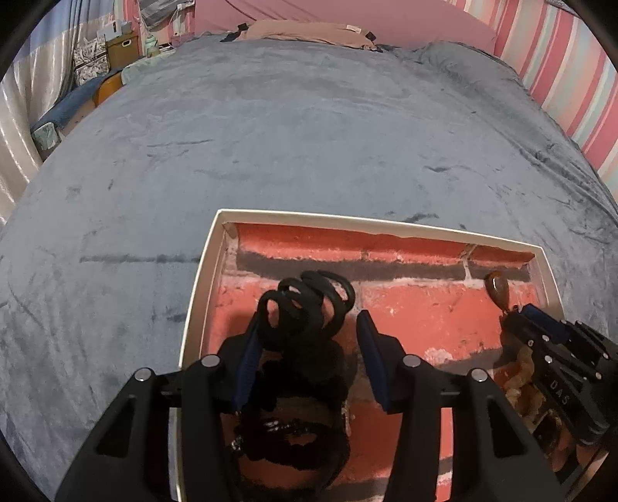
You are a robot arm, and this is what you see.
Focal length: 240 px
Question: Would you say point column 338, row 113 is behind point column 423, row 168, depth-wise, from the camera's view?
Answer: Yes

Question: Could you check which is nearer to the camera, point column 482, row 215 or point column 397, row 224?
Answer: Point column 397, row 224

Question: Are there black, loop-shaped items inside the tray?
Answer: Yes, there are.

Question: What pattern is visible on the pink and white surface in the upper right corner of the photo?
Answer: Stripes

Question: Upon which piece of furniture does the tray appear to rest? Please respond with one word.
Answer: Bed

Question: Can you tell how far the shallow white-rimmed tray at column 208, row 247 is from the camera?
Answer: 132 millimetres

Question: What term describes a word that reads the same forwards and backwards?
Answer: Such a word is called a palindrome.

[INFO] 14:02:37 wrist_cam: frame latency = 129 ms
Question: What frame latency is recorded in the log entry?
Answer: The recorded frame latency is 129 ms.

